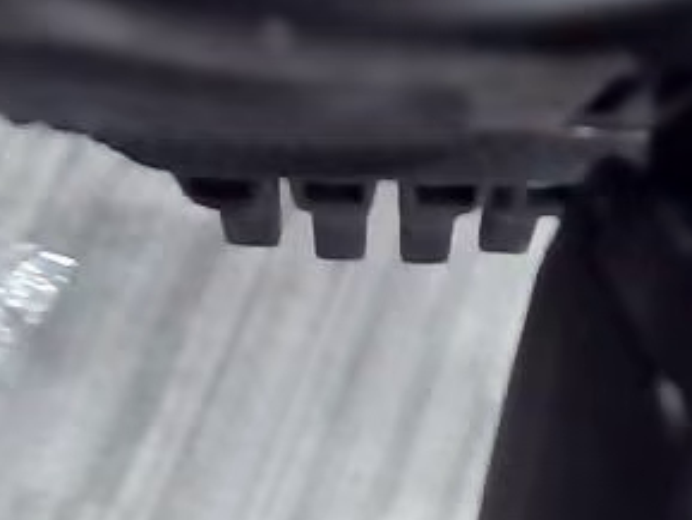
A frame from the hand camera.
Please report the distance between the lens and the spot at <403, 142>. Measure in millimeters. A rough figure will do. Return JSON.
Answer:
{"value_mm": 70}
Please report the distance between the lens and the spot at <307, 432>. Measure in millimeters. A rough figure will do. Return JSON.
Answer:
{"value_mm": 760}
Please report the distance between the lens and the spot at <1, 485>. Measure in millimeters. A rough figure will do. Return JSON.
Answer:
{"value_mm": 618}
Please report the distance between the lens and the spot at <187, 113>. Measure in millimeters. A rough figure will do. Return JSON.
Answer:
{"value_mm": 63}
